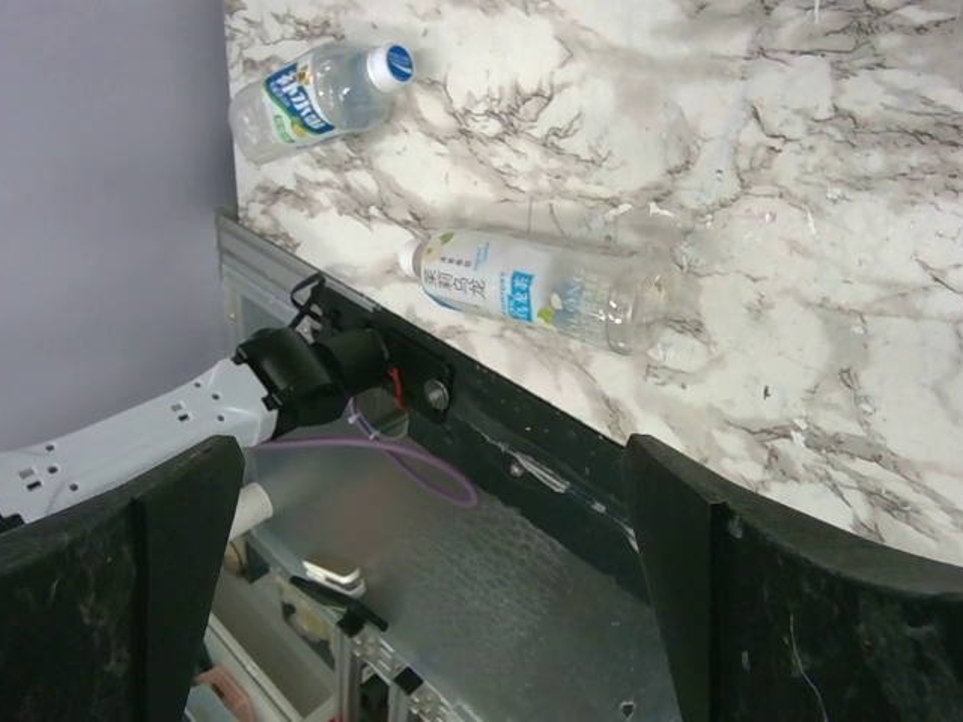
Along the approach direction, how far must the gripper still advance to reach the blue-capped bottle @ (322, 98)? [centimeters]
38.0
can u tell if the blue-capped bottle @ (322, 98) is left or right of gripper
left
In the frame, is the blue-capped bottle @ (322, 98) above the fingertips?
yes
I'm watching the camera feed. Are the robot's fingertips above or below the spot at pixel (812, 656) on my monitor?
above
